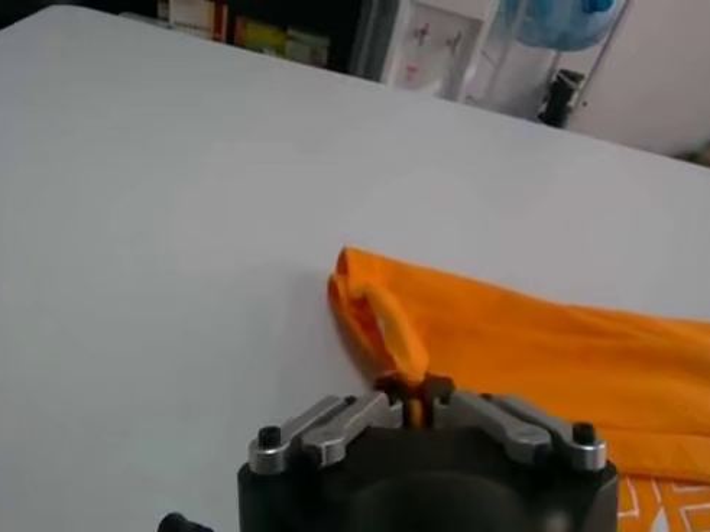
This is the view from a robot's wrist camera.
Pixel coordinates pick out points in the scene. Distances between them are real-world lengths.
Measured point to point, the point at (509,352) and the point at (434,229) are 0.126 m apart.
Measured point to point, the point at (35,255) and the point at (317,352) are 0.149 m apart.
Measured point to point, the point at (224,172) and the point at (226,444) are 0.214 m apart.
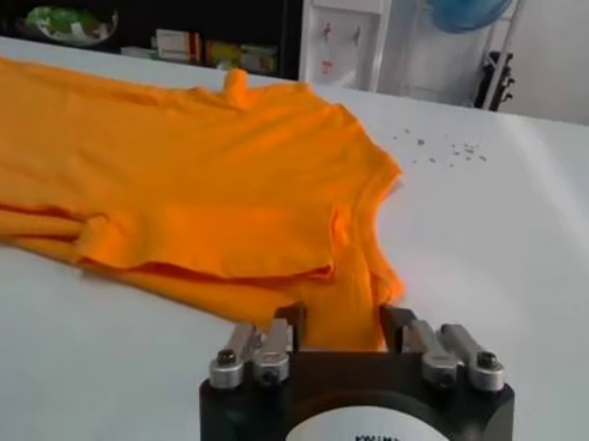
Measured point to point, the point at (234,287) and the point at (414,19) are 1.552 m apart.
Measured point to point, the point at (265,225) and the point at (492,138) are 0.300 m apart.
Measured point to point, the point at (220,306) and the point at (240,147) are 0.164 m apart.
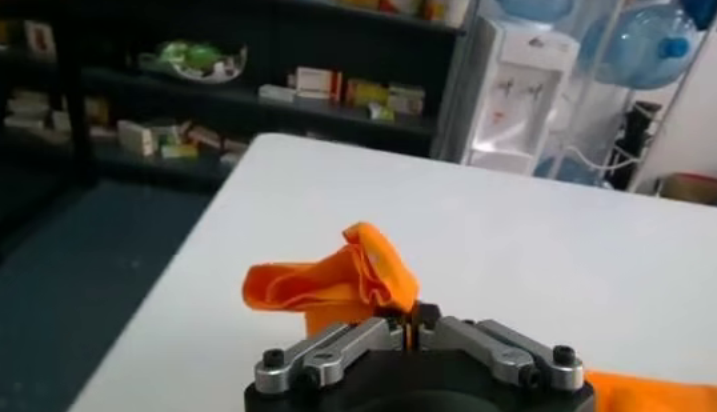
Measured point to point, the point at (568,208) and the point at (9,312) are 1.521 m apart.
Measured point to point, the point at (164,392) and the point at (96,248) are 1.514 m apart.
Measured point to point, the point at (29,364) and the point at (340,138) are 1.339 m apart.
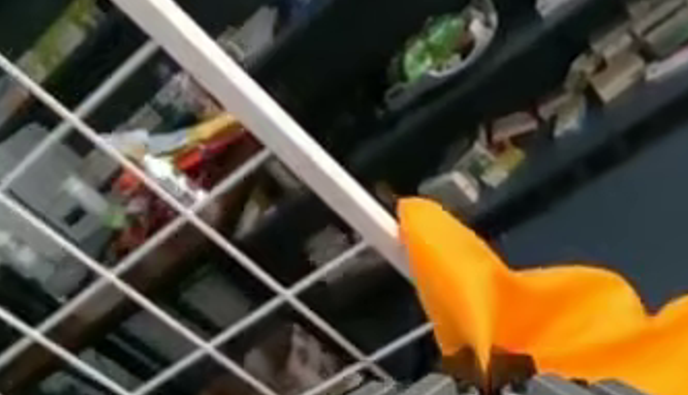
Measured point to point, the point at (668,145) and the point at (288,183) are 1.129 m apart.
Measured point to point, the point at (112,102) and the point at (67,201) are 0.323 m apart.
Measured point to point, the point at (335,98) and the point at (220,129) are 0.558 m apart.
